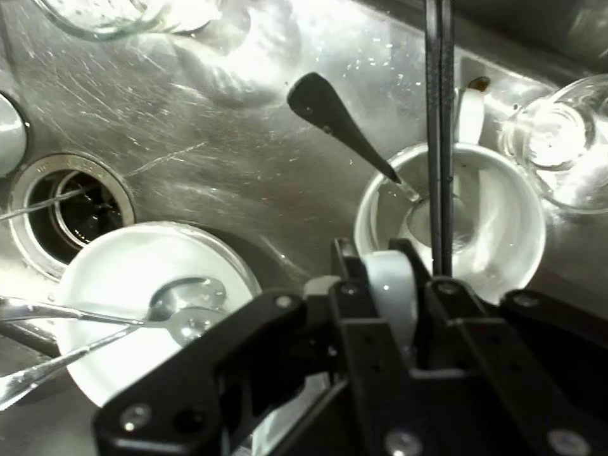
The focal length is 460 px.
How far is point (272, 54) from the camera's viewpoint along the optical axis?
343 mm

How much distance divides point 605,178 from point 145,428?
0.346 metres

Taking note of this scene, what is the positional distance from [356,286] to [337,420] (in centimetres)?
5.0

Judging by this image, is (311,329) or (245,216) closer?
(311,329)

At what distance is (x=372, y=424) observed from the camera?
0.073 m

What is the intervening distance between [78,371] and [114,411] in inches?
12.46

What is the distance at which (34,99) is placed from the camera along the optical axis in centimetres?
37.6

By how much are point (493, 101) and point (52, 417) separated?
42.7 centimetres

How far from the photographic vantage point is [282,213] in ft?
1.249

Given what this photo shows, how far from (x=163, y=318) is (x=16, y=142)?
185 millimetres

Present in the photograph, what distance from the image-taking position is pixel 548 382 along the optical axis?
84 mm

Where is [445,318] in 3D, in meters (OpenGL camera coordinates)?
(0.035, -0.022, -0.115)

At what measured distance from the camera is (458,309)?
11.9 cm

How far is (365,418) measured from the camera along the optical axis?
2.90 inches

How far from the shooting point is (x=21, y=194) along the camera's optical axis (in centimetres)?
40.3

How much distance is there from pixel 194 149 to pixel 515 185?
0.777 ft

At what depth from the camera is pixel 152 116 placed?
0.369m

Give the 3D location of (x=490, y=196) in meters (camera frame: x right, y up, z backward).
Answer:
(0.129, 0.022, -0.326)

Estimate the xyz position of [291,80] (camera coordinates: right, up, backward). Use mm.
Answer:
(-10, 110, -347)

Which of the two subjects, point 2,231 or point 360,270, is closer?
point 360,270

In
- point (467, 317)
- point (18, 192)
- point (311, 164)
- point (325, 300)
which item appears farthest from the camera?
point (18, 192)

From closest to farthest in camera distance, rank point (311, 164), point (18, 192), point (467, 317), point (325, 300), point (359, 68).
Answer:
point (467, 317)
point (325, 300)
point (359, 68)
point (311, 164)
point (18, 192)

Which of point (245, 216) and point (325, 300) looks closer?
point (325, 300)
